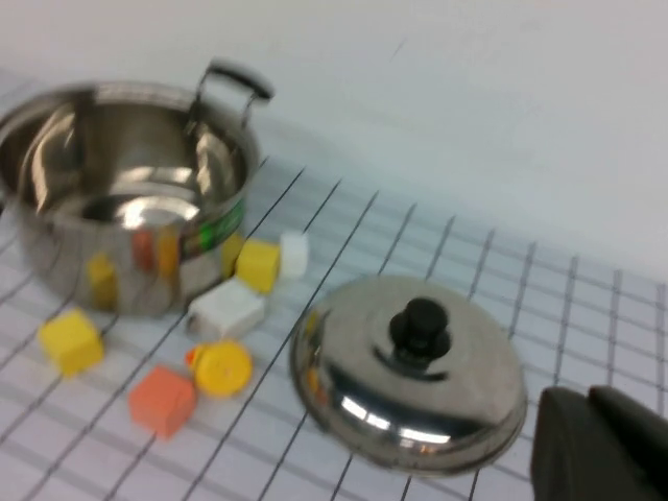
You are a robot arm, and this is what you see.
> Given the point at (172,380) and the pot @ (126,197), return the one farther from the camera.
I'd go with the pot @ (126,197).
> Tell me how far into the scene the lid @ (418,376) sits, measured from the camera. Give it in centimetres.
It's about 51.7 centimetres away.
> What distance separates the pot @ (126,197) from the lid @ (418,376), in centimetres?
36.9 centimetres
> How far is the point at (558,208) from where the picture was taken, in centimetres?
Around 72.0 centimetres.
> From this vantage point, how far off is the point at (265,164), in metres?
Roughly 0.790 metres from the viewpoint.
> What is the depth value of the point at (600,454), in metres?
Close to 0.089 metres.
